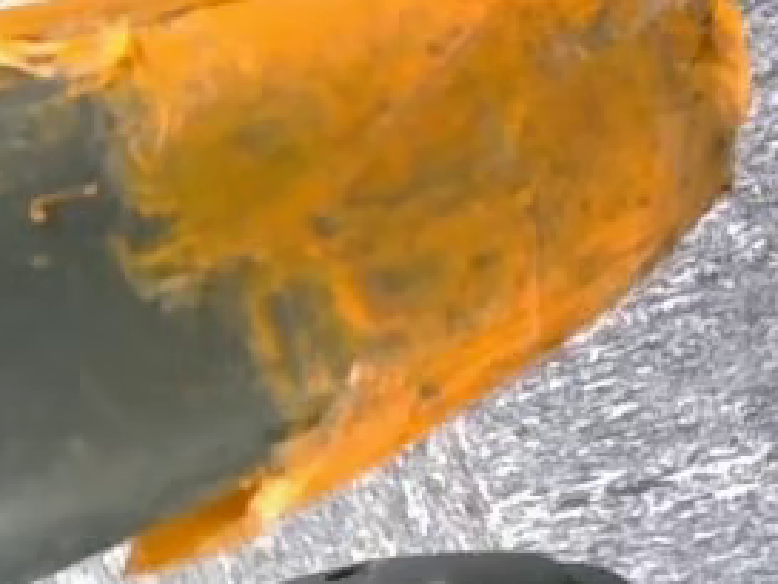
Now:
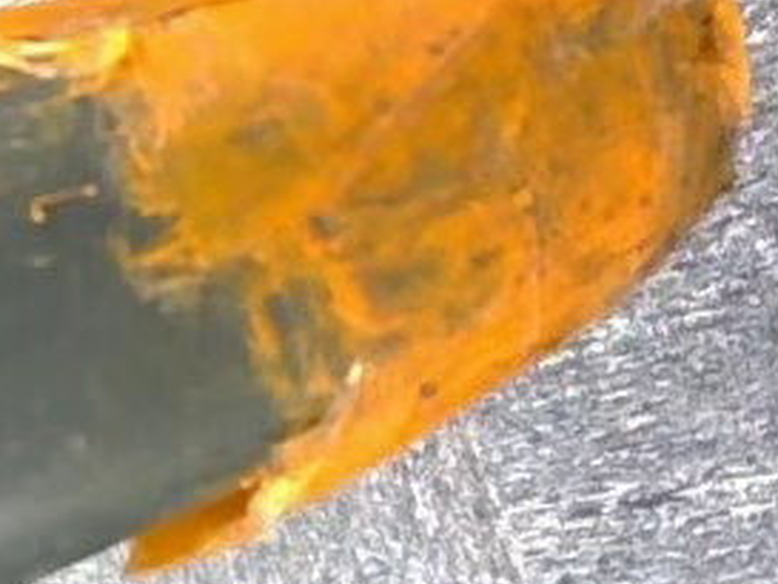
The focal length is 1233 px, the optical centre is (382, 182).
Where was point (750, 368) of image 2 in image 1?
[728, 351]
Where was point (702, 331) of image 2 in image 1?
[680, 317]
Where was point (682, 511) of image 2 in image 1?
[668, 496]
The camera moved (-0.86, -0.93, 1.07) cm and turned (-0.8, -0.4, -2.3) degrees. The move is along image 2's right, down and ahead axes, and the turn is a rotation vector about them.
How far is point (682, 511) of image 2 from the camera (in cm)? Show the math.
In image 1: (668, 496)
Lens distortion: small
With the camera's turn undone = (668, 496) rotated by (0.8, 0.4, 2.3) degrees = (664, 490)
Parallax in y = 490 - 511 = -21 px
Pixels from centre = 490 - 182 = 308 px
Depth = (focal length * move down - pixels from centre * move ahead) / parallax = (1233 * (-0.93) - 308 * 1.07) / (-21) = (-1146.69 - 329.56) / (-21) = -1476.25 / (-21) = 70.3 cm
